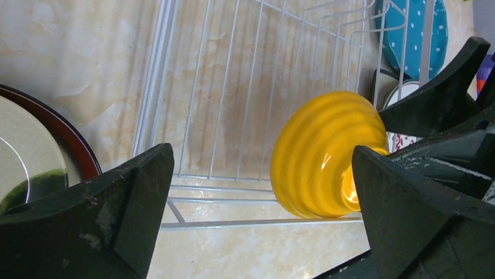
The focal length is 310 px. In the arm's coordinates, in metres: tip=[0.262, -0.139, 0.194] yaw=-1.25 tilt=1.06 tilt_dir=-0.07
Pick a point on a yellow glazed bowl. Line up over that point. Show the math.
Yellow glazed bowl: at (335, 124)
Going straight down, the gripper lands at: (155, 145)
Gap right in the image ~ 0.104 m
Gap up in the image ~ 0.018 m
Image right, in the arm's axes = (cos(yaw), sin(yaw)) = (cos(-1.25), sin(-1.25)) = (0.315, -0.949)
Image up, in the arm's axes = (-sin(yaw), cos(yaw)) = (0.949, 0.315)
Move = gap right * image right + gap up * image up = 0.104 * (0.315, -0.949) + 0.018 * (0.949, 0.315) = (0.050, -0.093) m
Goal = tip + move = (0.262, -0.139) + (0.050, -0.093) = (0.312, -0.232) m
Length of the move = sqrt(0.050**2 + (-0.093)**2) = 0.106 m
Lined up before moving (within 0.02 m)? 0.106 >= 0.02, so no
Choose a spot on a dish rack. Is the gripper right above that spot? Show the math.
Dish rack: at (267, 41)
Going straight down, the gripper lands at: (155, 145)
Gap right in the image ~ 0.126 m
Gap up in the image ~ 0.122 m
Image right, in the arm's axes = (cos(yaw), sin(yaw)) = (cos(-1.25), sin(-1.25)) = (0.315, -0.949)
Image up, in the arm's axes = (-sin(yaw), cos(yaw)) = (0.949, 0.315)
Move = gap right * image right + gap up * image up = 0.126 * (0.315, -0.949) + 0.122 * (0.949, 0.315) = (0.155, -0.081) m
Goal = tip + move = (0.262, -0.139) + (0.155, -0.081) = (0.417, -0.220) m
Length of the move = sqrt(0.155**2 + (-0.081)**2) = 0.175 m
Lined up (within 0.02 m)? 0.175 >= 0.02, so no
